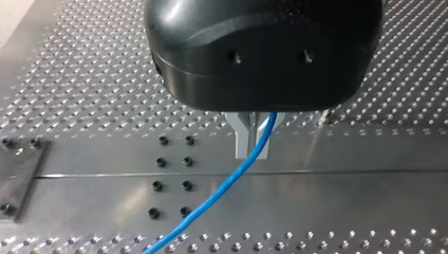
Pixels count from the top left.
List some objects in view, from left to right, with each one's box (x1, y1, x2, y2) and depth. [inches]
1. black bolt: [0, 203, 16, 216]; 12.0 in
2. gray metal plate: [0, 174, 448, 253]; 12.6 in
3. gray metal plate: [0, 139, 48, 222]; 13.6 in
4. black bolt: [1, 138, 13, 149]; 13.9 in
5. black bolt: [30, 138, 41, 148]; 14.0 in
6. gray metal plate: [40, 135, 448, 178]; 14.4 in
7. black bolt: [148, 207, 160, 219]; 12.4 in
8. black bolt: [152, 181, 163, 192]; 13.1 in
9. black bolt: [155, 158, 166, 167]; 13.9 in
10. black bolt: [180, 206, 191, 218]; 12.5 in
11. black bolt: [182, 181, 192, 192]; 13.1 in
12. black bolt: [183, 157, 193, 167]; 13.7 in

